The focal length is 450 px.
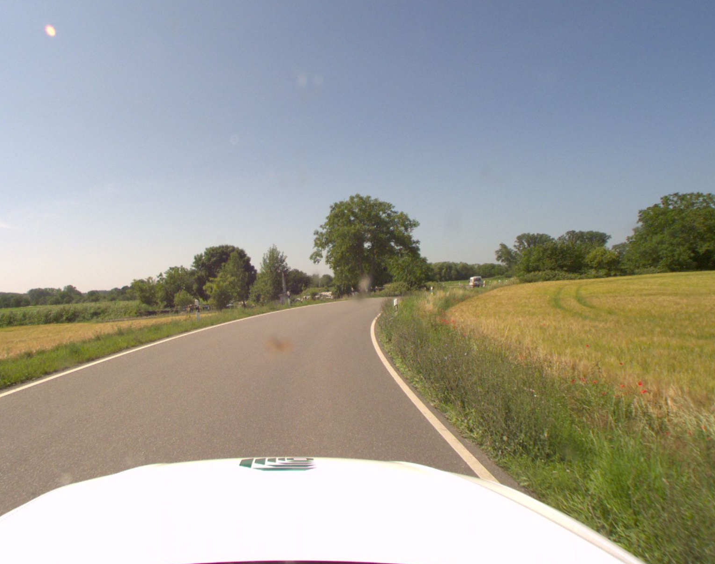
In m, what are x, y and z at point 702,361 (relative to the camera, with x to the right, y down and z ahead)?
(6.73, 1.58, 10.67)

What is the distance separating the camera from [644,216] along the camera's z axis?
91.2 metres

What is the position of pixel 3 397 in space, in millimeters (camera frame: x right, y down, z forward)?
(-4869, 1585, 5452)

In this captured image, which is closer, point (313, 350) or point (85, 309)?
point (313, 350)

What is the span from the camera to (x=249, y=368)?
27.3ft

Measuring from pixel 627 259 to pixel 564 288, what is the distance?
137 ft

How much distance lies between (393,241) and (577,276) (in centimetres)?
3570

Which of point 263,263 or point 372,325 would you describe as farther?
point 263,263

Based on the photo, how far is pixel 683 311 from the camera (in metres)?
23.3

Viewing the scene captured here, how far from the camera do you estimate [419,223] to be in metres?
52.6

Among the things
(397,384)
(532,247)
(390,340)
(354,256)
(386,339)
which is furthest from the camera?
(532,247)

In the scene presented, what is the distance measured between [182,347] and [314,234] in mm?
44758

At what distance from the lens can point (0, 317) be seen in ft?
188

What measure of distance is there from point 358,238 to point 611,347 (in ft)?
129

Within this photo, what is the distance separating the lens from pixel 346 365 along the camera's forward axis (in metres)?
8.80

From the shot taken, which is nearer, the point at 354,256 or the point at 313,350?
the point at 313,350

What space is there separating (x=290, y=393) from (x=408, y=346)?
2674mm

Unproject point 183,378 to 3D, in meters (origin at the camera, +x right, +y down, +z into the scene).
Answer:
(-2.90, 1.59, 7.12)

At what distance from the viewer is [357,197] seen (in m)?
51.0

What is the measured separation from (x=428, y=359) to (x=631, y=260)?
95.0 meters

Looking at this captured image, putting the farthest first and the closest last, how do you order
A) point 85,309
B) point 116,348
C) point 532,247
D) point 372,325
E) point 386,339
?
point 532,247
point 85,309
point 372,325
point 386,339
point 116,348

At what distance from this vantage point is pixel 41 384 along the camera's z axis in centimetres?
624

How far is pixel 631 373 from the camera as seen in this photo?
27.6 ft
